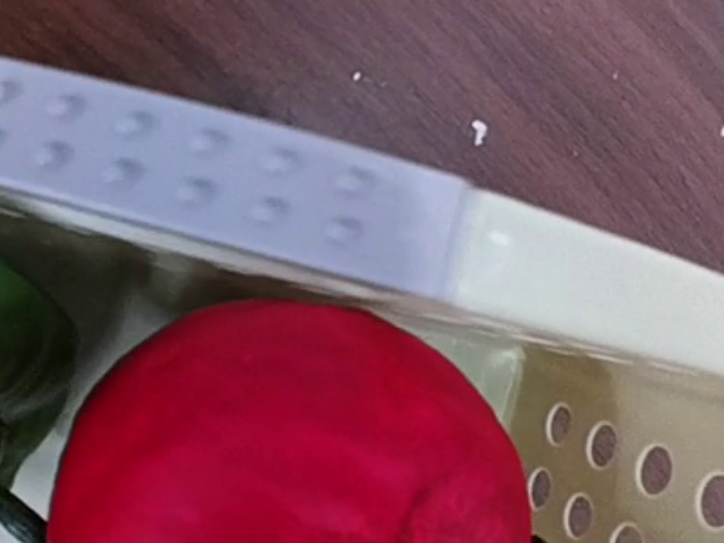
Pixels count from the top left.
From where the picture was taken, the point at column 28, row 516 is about 3.0 inches away.
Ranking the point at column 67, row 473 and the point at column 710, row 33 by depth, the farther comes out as the point at column 710, row 33.
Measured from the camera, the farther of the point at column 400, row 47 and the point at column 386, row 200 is the point at column 400, row 47.
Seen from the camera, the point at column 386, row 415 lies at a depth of 2.8 inches.
